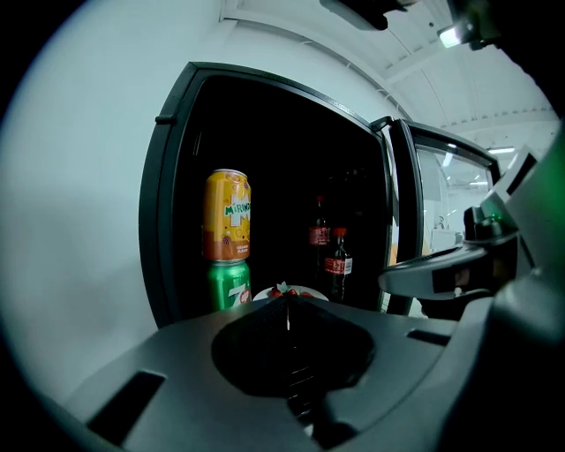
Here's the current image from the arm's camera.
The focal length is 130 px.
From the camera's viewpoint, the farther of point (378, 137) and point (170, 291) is point (378, 137).
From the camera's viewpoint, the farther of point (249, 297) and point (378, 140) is point (378, 140).
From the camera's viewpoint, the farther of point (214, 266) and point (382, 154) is point (382, 154).
